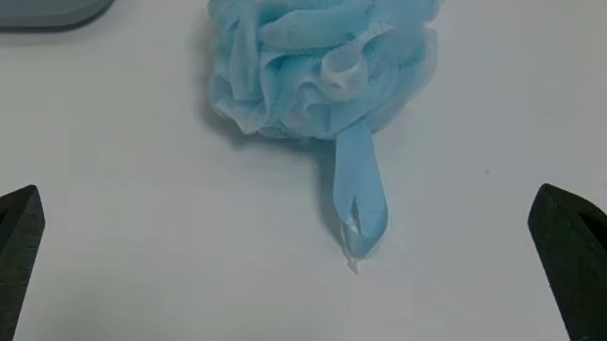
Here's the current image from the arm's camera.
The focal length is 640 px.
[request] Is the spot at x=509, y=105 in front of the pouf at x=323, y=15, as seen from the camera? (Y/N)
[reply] N.
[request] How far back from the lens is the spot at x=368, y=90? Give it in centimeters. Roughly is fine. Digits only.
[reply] 33
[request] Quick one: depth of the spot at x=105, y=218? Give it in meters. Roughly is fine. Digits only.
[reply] 0.34
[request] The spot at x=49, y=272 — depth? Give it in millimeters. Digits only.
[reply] 319
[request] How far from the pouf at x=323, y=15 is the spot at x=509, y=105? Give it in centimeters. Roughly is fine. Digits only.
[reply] 15
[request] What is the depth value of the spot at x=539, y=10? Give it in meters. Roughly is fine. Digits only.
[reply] 0.45
